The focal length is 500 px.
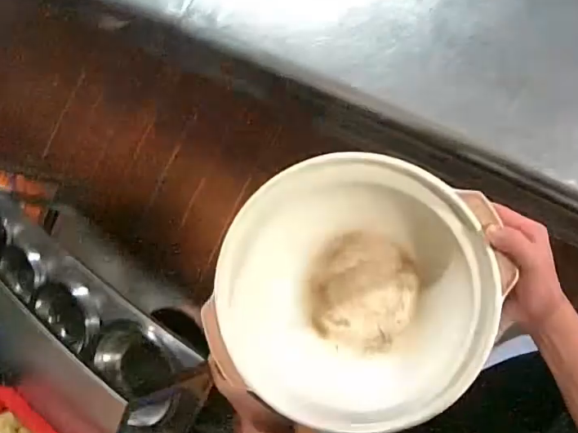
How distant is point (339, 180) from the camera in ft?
1.580

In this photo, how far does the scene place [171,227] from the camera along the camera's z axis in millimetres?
1556

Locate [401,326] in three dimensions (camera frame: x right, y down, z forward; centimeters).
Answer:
(11.5, 11.7, 50.9)

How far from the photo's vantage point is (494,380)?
2.189ft

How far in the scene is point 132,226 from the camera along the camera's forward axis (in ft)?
5.155

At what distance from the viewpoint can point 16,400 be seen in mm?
787

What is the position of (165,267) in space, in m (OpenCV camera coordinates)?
(-0.389, 0.160, 1.534)

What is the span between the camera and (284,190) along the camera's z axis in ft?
1.585

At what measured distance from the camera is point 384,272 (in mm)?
518

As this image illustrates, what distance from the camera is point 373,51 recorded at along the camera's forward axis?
662 mm

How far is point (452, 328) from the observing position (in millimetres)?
457
